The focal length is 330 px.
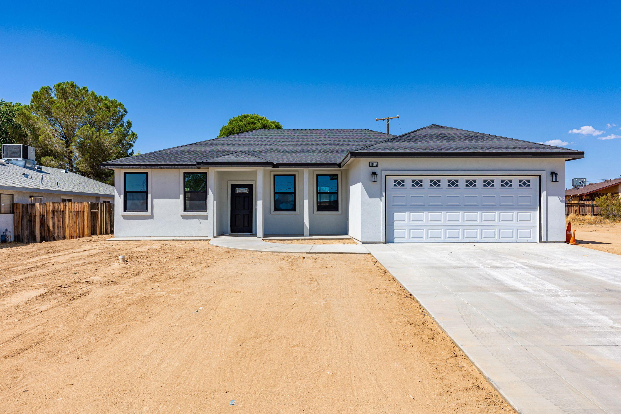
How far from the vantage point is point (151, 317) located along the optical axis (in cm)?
455

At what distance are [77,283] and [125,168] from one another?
864 cm

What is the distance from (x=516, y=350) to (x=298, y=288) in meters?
3.54

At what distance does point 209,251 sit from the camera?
10305mm

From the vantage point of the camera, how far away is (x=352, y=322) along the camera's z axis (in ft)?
14.4

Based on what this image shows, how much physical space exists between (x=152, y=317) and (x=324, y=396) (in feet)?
9.63

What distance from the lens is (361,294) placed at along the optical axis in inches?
223

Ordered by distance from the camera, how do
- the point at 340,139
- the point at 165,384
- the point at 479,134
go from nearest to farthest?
the point at 165,384, the point at 479,134, the point at 340,139

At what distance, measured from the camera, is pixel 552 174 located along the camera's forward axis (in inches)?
445

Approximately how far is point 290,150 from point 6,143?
2667 centimetres

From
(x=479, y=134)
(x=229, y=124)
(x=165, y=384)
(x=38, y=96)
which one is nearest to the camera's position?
(x=165, y=384)

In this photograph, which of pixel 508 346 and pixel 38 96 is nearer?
pixel 508 346

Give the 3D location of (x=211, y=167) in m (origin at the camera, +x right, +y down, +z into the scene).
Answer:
(-3.98, -1.60, 13.10)

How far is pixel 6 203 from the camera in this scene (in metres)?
13.7

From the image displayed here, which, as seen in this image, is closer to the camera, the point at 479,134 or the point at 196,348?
the point at 196,348

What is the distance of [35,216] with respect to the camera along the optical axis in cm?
1397

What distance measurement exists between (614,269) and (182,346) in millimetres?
8888

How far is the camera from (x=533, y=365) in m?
3.10

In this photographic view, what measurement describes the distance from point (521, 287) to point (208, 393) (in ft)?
18.1

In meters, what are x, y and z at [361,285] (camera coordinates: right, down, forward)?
(0.97, 1.50, 6.18)

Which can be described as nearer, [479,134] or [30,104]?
[479,134]

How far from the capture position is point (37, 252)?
10.9m

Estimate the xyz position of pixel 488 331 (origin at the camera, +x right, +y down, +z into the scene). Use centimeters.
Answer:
(212, 149, 388)
